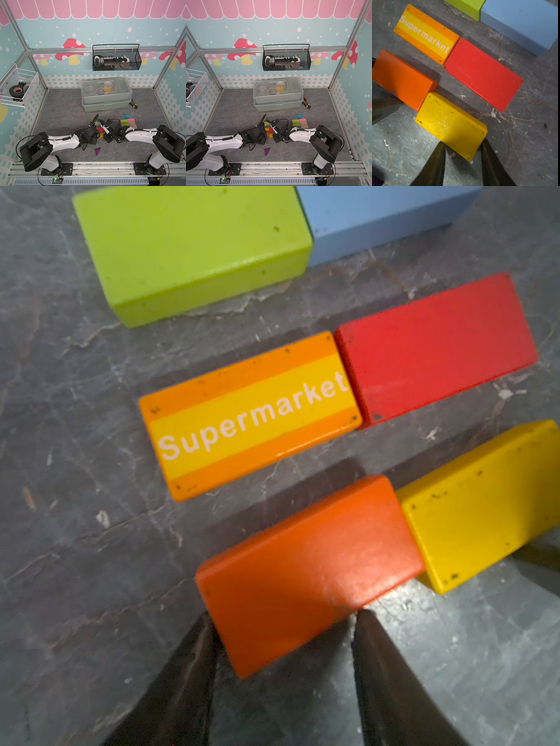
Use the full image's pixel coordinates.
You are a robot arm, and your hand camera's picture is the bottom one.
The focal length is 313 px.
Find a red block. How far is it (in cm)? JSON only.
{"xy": [436, 345], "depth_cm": 9.6}
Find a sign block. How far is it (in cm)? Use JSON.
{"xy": [246, 419], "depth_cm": 8.7}
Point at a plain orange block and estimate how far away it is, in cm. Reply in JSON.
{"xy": [310, 574], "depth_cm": 8.7}
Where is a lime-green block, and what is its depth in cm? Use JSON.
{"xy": [194, 250], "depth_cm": 8.8}
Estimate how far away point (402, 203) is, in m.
0.097
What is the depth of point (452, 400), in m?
0.112
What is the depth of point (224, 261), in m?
0.088
